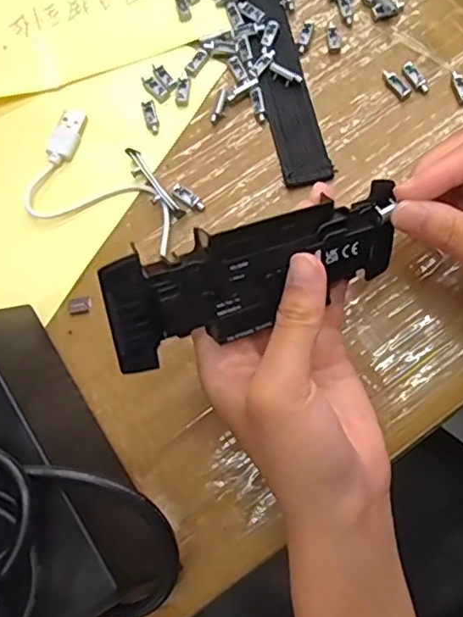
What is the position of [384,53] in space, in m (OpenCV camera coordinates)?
(0.083, -0.138, 0.303)

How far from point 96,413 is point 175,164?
5.17 inches

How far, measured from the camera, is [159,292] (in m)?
0.202

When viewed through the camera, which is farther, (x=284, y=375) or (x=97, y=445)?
(x=97, y=445)

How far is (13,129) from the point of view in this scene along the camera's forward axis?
32.1 centimetres

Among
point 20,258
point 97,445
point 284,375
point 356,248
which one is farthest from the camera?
point 20,258

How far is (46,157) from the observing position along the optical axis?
1.026 ft

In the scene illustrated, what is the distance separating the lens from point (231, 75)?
0.312 metres

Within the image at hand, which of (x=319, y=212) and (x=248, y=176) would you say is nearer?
(x=319, y=212)

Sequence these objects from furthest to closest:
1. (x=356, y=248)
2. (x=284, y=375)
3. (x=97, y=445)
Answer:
(x=97, y=445)
(x=356, y=248)
(x=284, y=375)

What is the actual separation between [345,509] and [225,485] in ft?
0.222

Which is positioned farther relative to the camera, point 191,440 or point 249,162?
point 249,162

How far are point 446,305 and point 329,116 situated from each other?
0.118 meters

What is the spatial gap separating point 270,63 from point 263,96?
1.9cm

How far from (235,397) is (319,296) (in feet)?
0.168

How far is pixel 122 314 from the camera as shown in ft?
0.656

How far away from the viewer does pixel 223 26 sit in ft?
1.046

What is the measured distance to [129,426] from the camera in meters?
0.277

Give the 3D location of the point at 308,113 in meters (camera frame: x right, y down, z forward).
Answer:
(0.041, -0.103, 0.302)

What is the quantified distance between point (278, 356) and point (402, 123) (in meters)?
0.160

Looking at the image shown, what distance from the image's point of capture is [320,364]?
25.1cm

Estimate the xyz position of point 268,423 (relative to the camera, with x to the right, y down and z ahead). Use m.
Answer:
(0.014, 0.041, 0.206)

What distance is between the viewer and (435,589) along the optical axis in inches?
15.52
